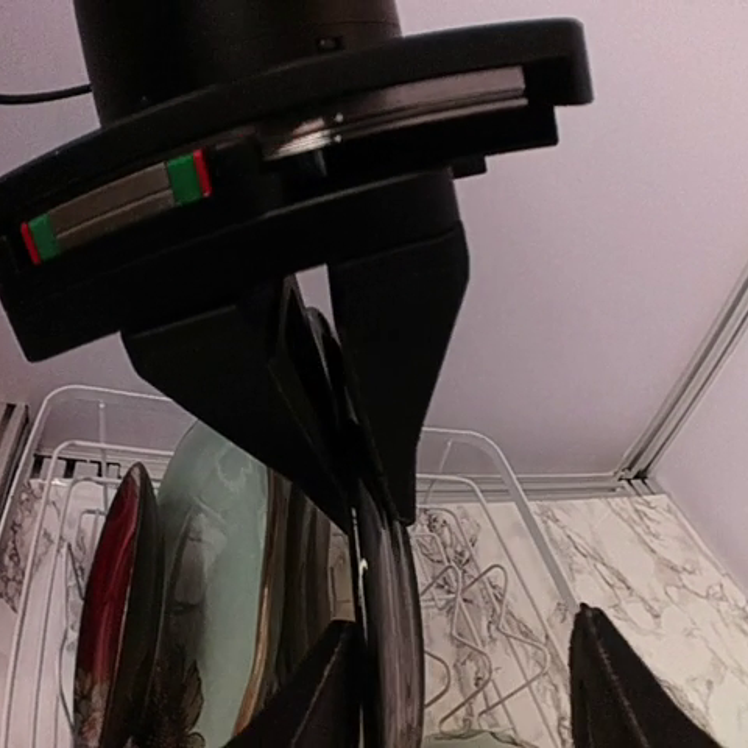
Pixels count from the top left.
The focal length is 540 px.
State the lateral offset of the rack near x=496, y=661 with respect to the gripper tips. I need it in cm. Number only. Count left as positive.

-3.1

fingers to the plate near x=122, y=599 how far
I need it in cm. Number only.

13.9

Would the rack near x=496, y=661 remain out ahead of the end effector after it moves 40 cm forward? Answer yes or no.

No.

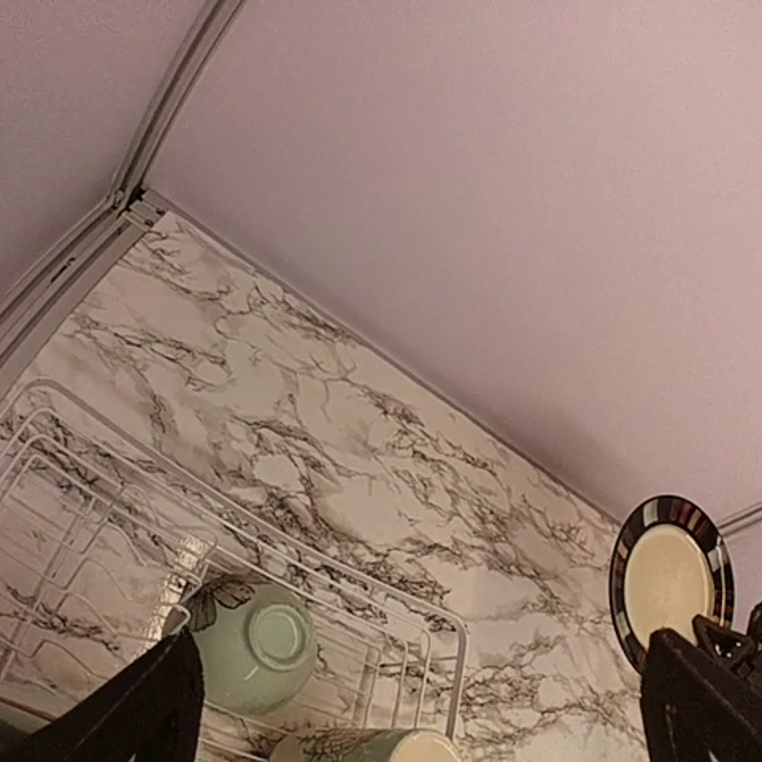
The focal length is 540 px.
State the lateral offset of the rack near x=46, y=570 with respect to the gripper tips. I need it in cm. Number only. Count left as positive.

28.7

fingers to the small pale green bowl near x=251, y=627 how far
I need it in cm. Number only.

30.1

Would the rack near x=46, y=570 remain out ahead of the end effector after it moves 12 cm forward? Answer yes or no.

Yes.

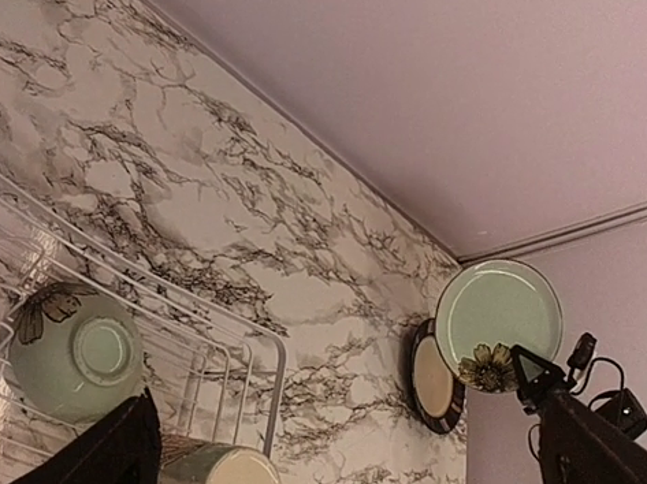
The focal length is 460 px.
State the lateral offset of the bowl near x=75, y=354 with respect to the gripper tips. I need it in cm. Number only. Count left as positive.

19.0

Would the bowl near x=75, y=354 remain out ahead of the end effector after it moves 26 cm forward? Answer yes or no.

No.

